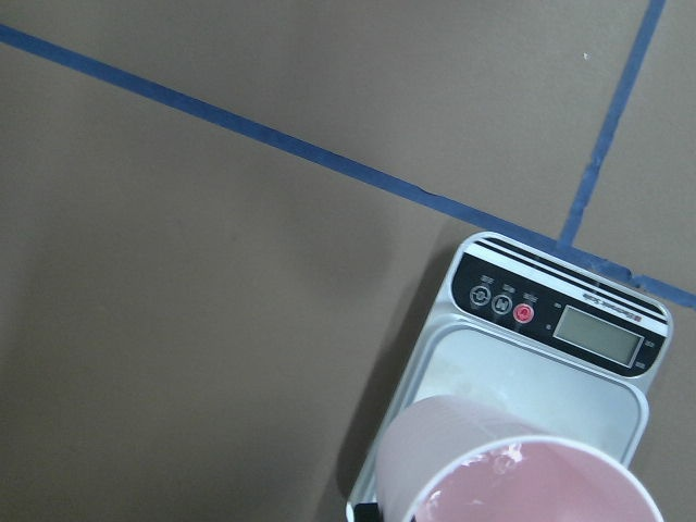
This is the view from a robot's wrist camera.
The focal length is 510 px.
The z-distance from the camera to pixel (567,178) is 32.1 cm.
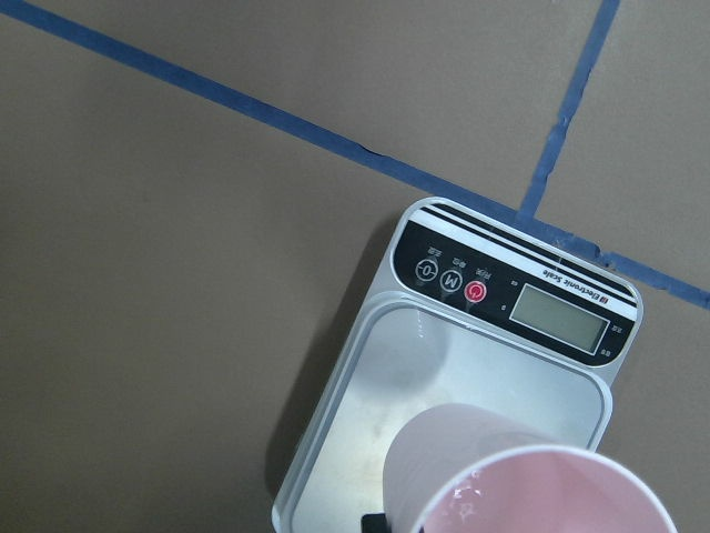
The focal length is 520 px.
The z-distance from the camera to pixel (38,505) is 28.5 cm.
